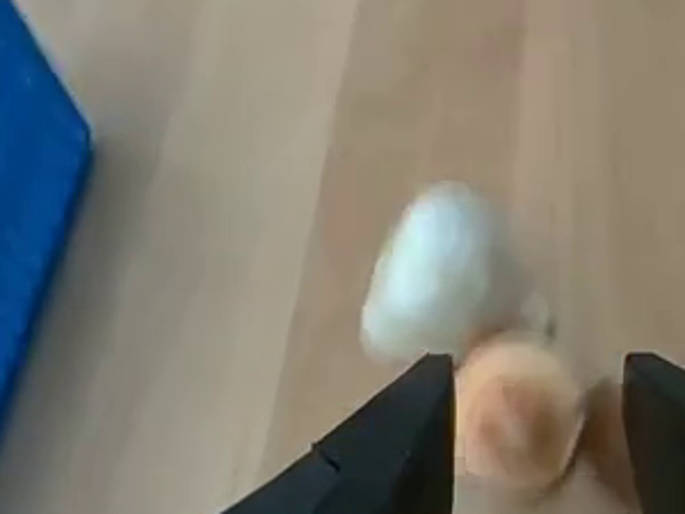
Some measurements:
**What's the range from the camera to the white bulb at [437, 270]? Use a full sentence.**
Seen from the camera, the white bulb at [437, 270] lies at a depth of 0.14 meters.

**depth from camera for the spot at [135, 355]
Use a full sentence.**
Relative to the camera, the spot at [135, 355] sits at a depth of 0.19 meters.

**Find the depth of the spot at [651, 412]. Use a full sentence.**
The spot at [651, 412] appears at a camera distance of 0.09 meters.

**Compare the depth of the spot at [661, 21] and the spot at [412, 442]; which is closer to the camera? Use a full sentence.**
Comparing how far the spot at [661, 21] and the spot at [412, 442] are from the camera, the nearer is the spot at [412, 442].

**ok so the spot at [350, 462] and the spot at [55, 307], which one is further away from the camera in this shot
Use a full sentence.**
Between the spot at [350, 462] and the spot at [55, 307], the greater distance from the camera belongs to the spot at [55, 307].

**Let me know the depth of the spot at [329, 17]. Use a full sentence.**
From where the picture was taken, the spot at [329, 17] is about 0.21 meters away.

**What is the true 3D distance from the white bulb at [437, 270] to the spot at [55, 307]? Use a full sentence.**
Going straight from the white bulb at [437, 270] to the spot at [55, 307] covers 0.11 meters.

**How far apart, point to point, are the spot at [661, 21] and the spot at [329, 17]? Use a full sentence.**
distance from the spot at [661, 21] to the spot at [329, 17] is roughly 0.09 meters

